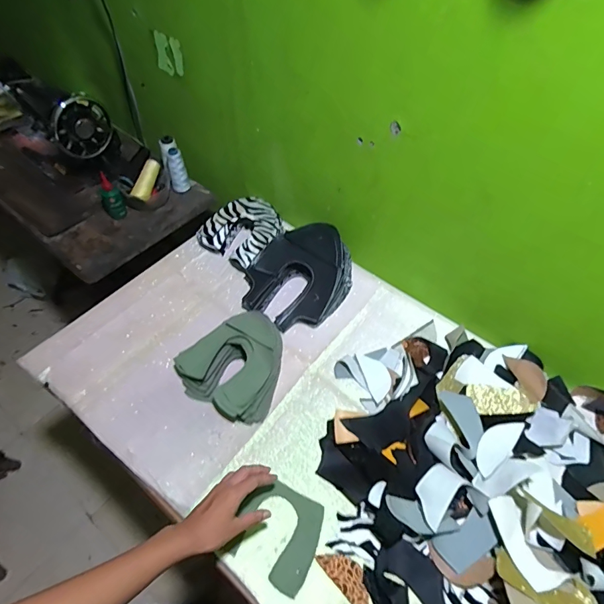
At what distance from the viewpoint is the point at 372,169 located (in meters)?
0.73

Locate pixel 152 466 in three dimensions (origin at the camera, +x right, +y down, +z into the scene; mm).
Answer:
(-244, 269, 656)

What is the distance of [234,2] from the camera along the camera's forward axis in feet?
2.42

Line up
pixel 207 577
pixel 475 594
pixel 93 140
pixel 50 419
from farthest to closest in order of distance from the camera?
pixel 50 419 → pixel 207 577 → pixel 93 140 → pixel 475 594

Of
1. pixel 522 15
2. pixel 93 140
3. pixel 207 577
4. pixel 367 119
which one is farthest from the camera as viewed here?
pixel 207 577

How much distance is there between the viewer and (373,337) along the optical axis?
32.09 inches

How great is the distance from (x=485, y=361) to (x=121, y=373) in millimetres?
687

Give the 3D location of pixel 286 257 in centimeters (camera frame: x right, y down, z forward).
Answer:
(-3.3, -9.4, 85.8)

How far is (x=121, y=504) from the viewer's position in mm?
1308

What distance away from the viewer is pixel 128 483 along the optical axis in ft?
4.37

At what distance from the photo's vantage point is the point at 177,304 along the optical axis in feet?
2.82

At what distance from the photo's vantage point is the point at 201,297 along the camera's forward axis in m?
0.86

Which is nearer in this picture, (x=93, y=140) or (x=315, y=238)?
(x=315, y=238)

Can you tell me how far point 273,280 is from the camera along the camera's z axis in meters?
0.86

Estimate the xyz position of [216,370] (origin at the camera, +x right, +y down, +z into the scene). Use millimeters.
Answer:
(-154, 124, 726)

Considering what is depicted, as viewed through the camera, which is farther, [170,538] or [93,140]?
[93,140]

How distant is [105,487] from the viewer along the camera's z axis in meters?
1.33

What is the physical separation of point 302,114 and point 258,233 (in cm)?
26.7

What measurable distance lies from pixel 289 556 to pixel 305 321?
0.41 m

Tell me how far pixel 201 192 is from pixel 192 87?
10.29 inches

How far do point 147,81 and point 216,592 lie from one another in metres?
1.43

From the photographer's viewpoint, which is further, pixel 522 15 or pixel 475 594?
pixel 475 594

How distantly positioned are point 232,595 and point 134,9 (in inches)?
59.99
